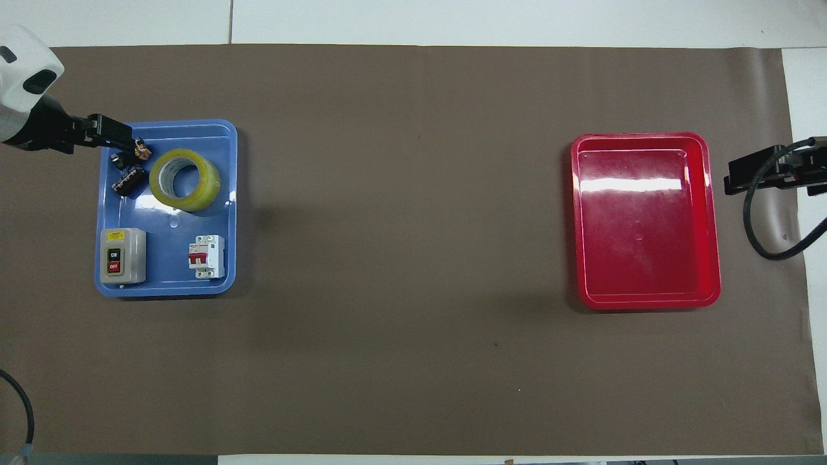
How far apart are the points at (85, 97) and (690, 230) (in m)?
1.222
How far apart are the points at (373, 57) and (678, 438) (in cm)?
92.8
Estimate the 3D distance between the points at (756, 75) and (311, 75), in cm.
89.3
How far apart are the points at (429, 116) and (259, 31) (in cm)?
39.3
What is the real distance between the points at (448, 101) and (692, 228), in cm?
53.2
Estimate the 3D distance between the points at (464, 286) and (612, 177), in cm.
36.2
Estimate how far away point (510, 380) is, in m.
0.828
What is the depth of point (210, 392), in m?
0.814
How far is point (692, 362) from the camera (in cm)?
83.0
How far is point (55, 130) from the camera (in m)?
0.506
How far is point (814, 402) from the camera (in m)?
0.816
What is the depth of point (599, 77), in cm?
88.7
